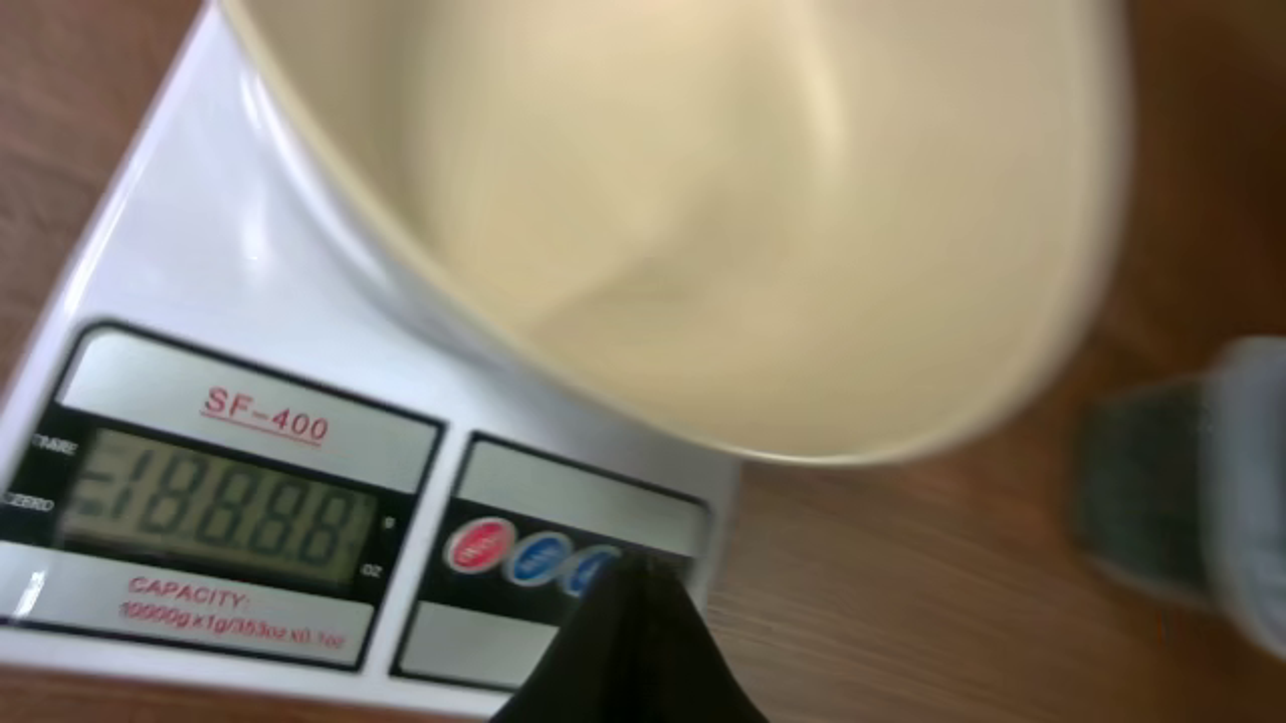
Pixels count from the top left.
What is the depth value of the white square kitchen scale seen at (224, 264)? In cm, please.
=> About 12.7 cm
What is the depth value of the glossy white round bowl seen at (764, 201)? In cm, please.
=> About 16.6 cm
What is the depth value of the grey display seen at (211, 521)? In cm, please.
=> About 12.5 cm
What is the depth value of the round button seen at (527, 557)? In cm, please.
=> About 15.2 cm
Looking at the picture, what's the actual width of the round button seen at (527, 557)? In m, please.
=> About 0.012 m
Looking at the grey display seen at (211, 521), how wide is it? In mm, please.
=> About 20 mm
